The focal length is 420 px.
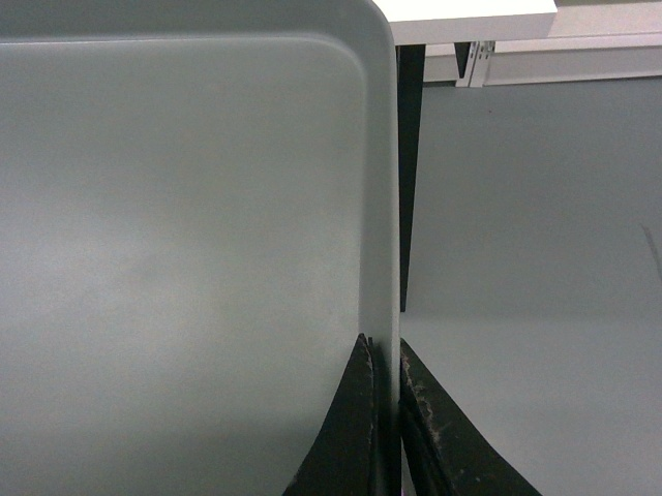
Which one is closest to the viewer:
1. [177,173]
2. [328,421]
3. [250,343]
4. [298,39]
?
[328,421]

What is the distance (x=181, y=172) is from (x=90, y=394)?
6.6cm

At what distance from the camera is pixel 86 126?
13.6 cm

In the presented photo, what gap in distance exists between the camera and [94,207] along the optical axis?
0.122 m

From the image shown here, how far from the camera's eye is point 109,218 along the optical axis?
0.395ft

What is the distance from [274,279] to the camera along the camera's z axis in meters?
0.112

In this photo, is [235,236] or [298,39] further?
[298,39]

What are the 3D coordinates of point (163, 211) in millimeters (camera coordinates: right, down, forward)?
(-51, -12, 121)

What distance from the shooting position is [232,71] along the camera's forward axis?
147 mm

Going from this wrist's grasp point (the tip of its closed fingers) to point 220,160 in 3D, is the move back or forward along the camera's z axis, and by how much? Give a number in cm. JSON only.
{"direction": "forward", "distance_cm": 2.7}

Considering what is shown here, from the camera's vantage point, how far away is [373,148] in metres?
0.124

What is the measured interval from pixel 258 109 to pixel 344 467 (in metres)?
0.114

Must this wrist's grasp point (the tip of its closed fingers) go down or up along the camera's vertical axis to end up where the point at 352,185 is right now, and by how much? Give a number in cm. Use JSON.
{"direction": "up", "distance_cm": 4.3}

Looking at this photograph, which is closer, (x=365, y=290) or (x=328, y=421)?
(x=328, y=421)

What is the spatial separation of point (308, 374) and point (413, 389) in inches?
1.24

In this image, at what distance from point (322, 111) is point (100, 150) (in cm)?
7.1

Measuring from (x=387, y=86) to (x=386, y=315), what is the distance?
0.242 ft

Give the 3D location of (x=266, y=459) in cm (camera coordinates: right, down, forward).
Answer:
(-1.7, 4.8, 9.6)

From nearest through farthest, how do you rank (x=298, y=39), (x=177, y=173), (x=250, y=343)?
1. (x=250, y=343)
2. (x=177, y=173)
3. (x=298, y=39)

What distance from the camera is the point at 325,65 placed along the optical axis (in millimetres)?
146

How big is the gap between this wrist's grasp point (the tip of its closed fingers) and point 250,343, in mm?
31

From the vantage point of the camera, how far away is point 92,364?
4.14 inches

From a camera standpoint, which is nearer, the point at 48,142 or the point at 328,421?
the point at 328,421

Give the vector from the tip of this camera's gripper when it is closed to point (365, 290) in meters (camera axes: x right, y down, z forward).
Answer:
(-0.002, -0.013, 0.006)

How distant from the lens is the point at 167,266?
11.4cm

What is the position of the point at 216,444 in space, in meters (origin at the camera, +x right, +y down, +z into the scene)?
(-0.029, 0.045, 0.097)

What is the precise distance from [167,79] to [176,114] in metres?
0.019
